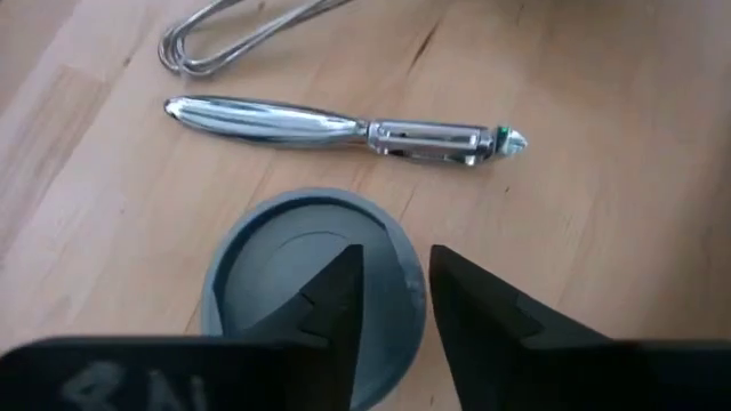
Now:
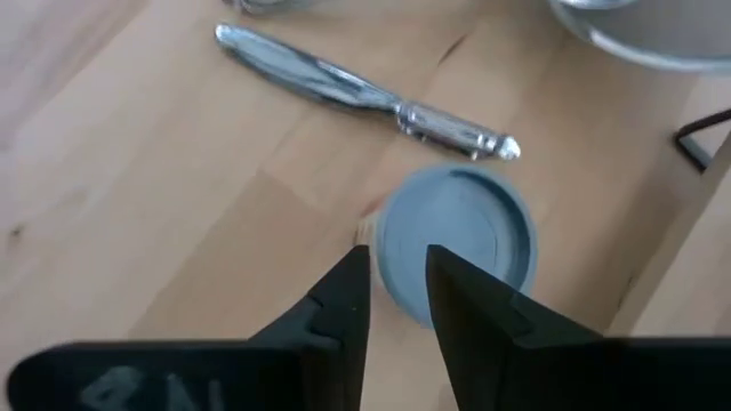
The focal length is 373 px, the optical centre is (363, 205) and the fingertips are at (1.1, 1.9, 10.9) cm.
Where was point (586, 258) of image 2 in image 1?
[667, 254]
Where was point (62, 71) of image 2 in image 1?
[39, 185]
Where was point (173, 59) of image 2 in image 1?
[134, 145]
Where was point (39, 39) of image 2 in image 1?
[17, 160]
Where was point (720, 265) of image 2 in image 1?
out of view
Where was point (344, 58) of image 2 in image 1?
[302, 93]
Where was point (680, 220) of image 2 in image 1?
out of view
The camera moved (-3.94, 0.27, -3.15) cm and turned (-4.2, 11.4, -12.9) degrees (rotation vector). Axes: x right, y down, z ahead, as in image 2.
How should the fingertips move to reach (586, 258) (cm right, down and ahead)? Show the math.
In image 1: (667, 254)
Lens distortion: small
Corrected for the turn = (667, 254) rotated by (4.2, -11.4, 12.9) degrees = (545, 272)
Parallax in x = 545 - 586 = -41 px
Pixels from centre = 545 - 363 = 182 px
Depth = (focal length * move right - pixels from centre * move ahead) / parallax = (373 * (-3.94) - 182 * (-3.15)) / (-41) = (-1469.62 - (-573.3)) / (-41) = -896.32 / (-41) = 21.9 cm
Right of the camera ≈ 13.3 cm
Down from the camera ≈ 3.1 cm
From the fingertips = (right, down, depth) - fingertips = (13.3, 3.1, 21.9) - (1.1, 1.9, 10.9) = (12.2, 1.2, 11.0) cm
Between the fingers? no
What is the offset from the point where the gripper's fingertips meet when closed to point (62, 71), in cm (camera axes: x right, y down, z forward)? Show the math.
In image 1: (39, 185)
Lens distortion: small
Corrected for the turn = (39, 185) rotated by (4.2, -11.4, 12.9) degrees = (-107, 49)
Parallax in x = -107 - 62 = -169 px
Pixels from centre = -107 - 363 = -470 px
Depth = (focal length * move right - pixels from centre * move ahead) / parallax = (373 * (-3.94) - (-470) * (-3.15)) / (-169) = (-1469.62 - 1480.5) / (-169) = -2950.12 / (-169) = 17.5 cm
Right of the camera ≈ -14.3 cm
Down from the camera ≈ -6.4 cm
From the fingertips = (right, down, depth) - fingertips = (-14.3, -6.4, 17.5) - (1.1, 1.9, 10.9) = (-15.4, -8.3, 6.6) cm
Between the fingers? no
